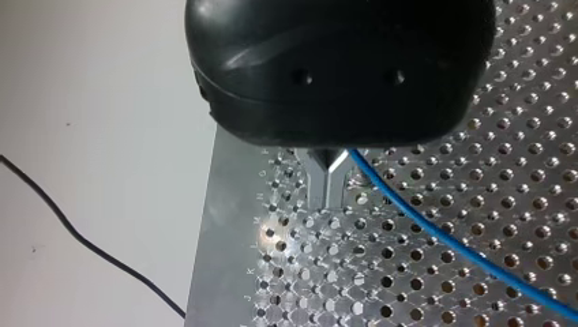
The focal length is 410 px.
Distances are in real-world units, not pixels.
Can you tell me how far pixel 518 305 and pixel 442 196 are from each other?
8.5 centimetres

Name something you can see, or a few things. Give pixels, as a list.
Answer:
- black wire (81, 237)
- blue cable (443, 235)

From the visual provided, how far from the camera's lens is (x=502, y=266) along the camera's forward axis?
0.911 ft

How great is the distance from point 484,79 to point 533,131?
0.054m

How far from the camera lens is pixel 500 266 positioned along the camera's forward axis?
27.8cm

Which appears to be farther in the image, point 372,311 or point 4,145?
point 4,145

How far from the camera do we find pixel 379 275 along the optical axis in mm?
296

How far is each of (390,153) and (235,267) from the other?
15.1 cm

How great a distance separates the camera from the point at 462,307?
0.277m

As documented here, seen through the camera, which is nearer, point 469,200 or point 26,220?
point 469,200

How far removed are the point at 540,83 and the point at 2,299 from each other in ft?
2.285

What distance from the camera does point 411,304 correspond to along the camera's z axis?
28.5cm

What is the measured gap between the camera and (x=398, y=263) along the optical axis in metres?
0.295

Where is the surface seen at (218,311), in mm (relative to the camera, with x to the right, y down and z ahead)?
(-56, 106, 318)

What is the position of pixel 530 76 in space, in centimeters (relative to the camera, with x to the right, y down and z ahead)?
(17.9, -7.2, 31.2)

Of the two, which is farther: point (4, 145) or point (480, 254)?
point (4, 145)

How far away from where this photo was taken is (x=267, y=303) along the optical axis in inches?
12.23

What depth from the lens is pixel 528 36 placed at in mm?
324
